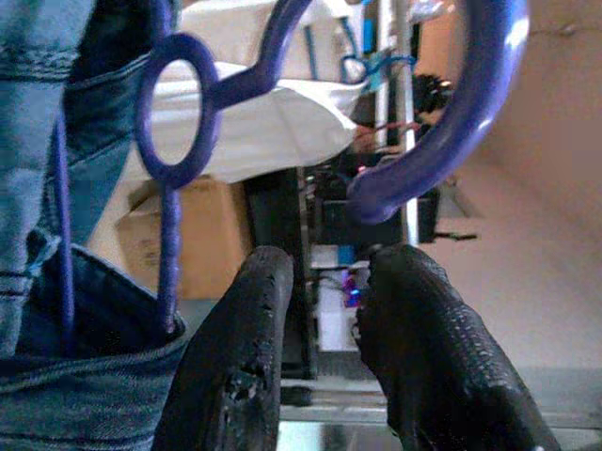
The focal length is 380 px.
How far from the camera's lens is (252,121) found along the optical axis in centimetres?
55.4

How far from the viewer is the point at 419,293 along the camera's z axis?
7.3 cm

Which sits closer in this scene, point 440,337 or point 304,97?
point 440,337

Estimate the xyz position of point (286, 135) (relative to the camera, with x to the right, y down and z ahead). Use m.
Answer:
(-0.022, -0.131, 0.571)

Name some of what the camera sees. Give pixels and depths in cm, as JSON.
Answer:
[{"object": "purple hook", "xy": [451, 121], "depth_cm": 7.5}]

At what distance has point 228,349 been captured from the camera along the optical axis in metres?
0.062

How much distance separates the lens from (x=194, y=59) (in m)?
0.129

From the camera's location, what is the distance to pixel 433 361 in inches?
2.43

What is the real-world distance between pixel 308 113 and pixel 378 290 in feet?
1.639

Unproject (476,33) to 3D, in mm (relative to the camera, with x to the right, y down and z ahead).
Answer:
(34, -36, 72)

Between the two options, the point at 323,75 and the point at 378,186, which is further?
the point at 323,75

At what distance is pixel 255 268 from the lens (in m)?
0.084

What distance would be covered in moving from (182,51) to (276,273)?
94 millimetres

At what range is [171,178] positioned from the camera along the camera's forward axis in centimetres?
13.9

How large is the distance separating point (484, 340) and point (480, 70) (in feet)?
0.164

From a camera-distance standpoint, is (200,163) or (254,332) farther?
(200,163)

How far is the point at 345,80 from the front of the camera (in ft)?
1.951

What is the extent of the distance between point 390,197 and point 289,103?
0.486 metres
